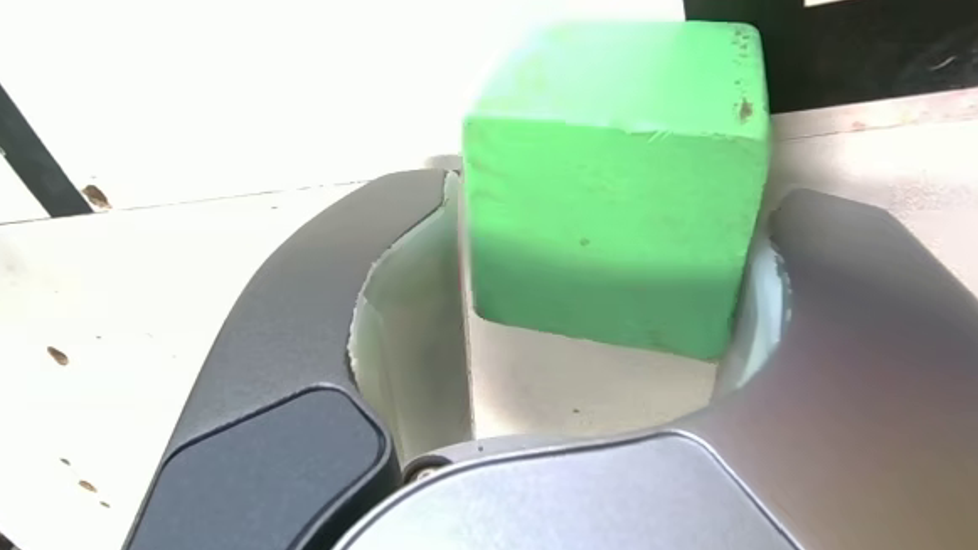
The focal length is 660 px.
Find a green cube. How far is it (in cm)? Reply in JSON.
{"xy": [616, 137], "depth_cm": 8.5}
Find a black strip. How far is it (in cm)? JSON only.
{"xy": [29, 152], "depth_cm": 18.7}
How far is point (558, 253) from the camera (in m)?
0.10
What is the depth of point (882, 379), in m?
0.07
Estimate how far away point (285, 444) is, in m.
0.07
